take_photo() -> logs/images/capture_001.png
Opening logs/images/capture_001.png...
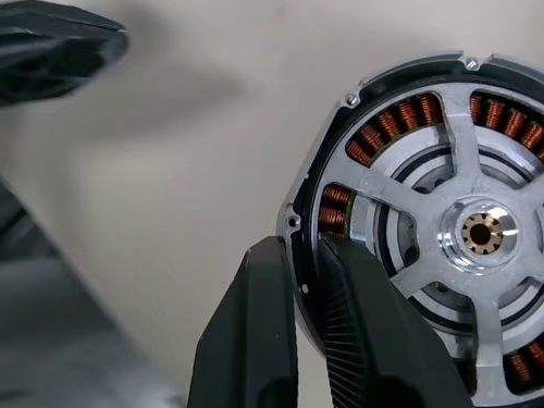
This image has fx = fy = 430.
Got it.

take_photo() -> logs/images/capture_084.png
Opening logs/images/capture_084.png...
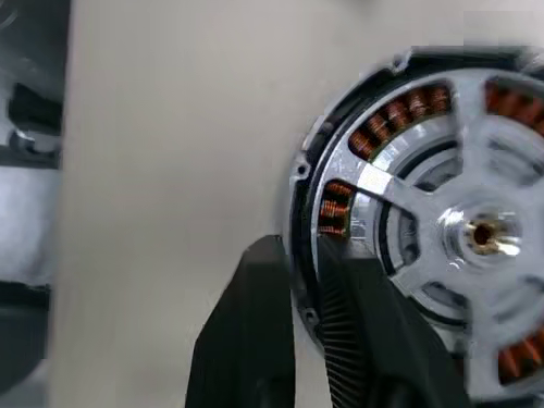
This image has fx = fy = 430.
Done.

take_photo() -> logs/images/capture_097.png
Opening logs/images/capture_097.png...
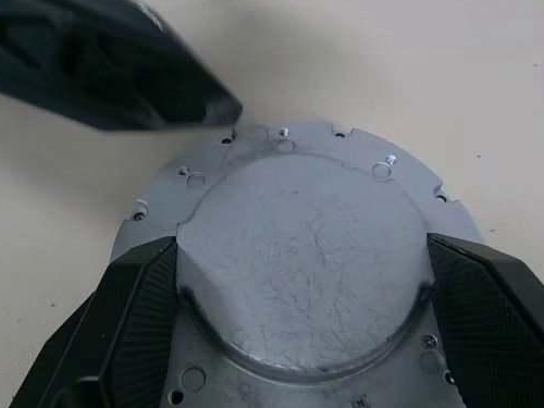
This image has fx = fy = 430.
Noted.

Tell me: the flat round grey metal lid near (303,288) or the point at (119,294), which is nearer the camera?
the point at (119,294)
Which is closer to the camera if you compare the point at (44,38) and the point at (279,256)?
the point at (44,38)
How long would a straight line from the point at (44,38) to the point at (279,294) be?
6.5 centimeters
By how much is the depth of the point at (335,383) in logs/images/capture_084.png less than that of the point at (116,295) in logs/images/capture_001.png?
8.7 centimeters
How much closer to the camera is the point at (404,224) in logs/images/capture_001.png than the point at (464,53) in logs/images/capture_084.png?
4.0 centimeters
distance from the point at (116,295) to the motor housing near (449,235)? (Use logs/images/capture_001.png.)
12.7 centimeters
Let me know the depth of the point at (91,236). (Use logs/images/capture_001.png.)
17.5 centimeters
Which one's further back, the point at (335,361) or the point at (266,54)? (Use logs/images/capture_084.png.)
the point at (266,54)
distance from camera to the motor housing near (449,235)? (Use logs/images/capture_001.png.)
9.2 centimeters
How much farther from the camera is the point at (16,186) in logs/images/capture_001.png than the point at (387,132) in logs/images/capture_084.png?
7.0 centimeters
